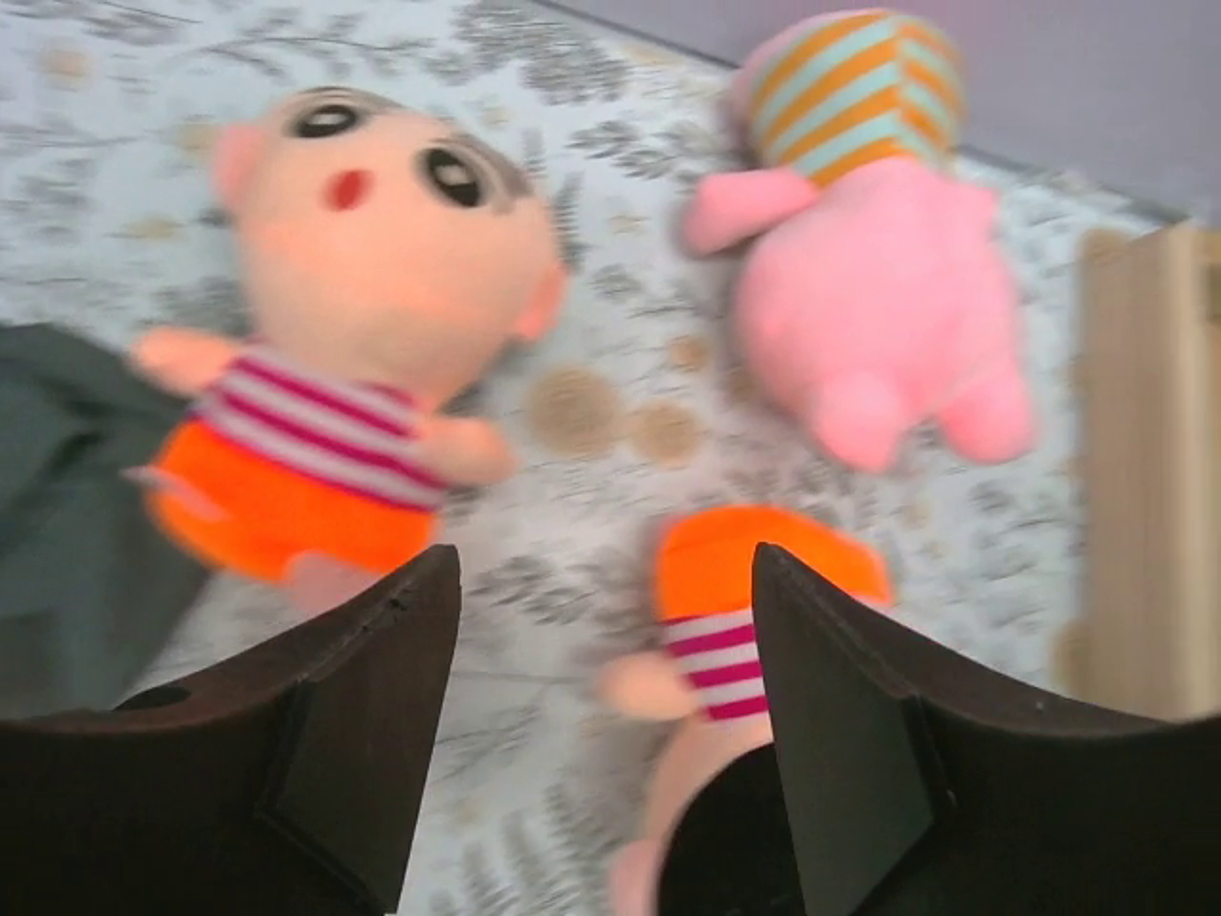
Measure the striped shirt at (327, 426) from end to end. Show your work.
Actual size ≈ 6.6 cm
Opposite edges: (213, 385), (414, 457)
Apparent size = √((414 - 213)² + (457 - 385)²) = 214 px
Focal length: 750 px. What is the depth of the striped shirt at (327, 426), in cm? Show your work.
Depth = focal length · actual size / apparent size = 750 · 6.6 / 214 = 23.1 cm
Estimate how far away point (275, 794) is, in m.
0.07
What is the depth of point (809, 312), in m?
0.27
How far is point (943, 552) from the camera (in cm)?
34.0
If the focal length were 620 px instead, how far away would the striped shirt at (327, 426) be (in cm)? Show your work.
Depth = focal length · actual size / apparent size = 620 · 6.6 / 214 = 19.1 cm
